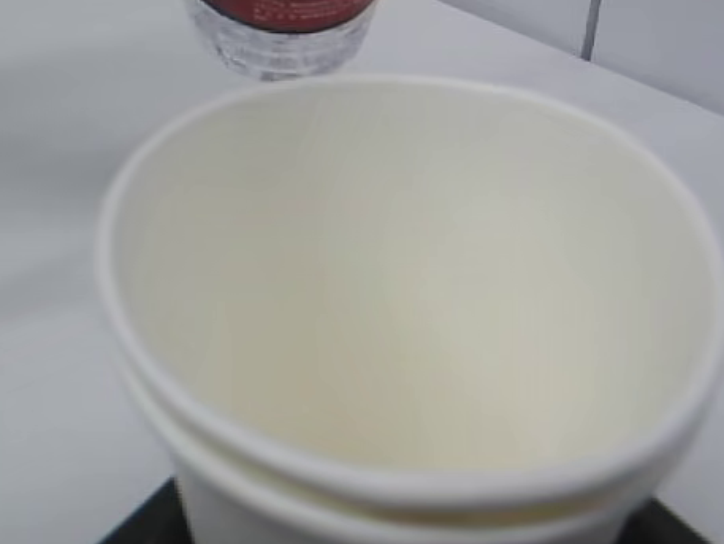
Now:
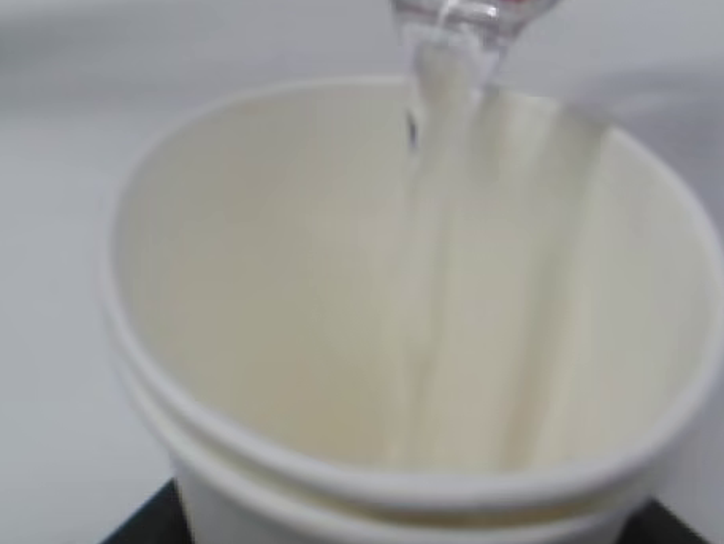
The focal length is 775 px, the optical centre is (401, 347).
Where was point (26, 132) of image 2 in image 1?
out of view
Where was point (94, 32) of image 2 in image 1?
out of view
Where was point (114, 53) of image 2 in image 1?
out of view
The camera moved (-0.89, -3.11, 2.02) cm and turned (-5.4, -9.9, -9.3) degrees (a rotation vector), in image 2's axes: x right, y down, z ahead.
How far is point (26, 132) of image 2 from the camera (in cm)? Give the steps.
Match in image 1: out of view, so can't triangulate
Depth ≈ 33.1 cm
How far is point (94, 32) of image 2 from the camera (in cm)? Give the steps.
Match in image 1: out of view, so can't triangulate
Depth ≈ 39.6 cm
